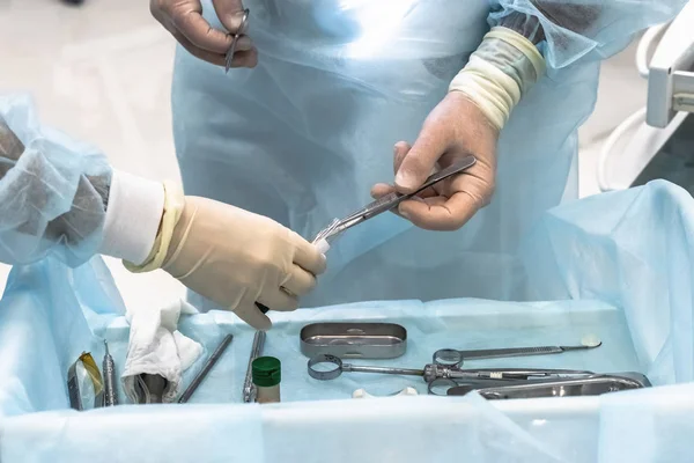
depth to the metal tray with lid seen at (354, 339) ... 111.3 cm
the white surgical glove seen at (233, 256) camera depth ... 102.8 cm
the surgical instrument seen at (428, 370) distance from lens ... 106.1 cm
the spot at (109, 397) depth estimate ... 103.6 cm
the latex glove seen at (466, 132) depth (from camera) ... 115.2 cm
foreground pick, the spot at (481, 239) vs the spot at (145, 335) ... the spot at (145, 335)
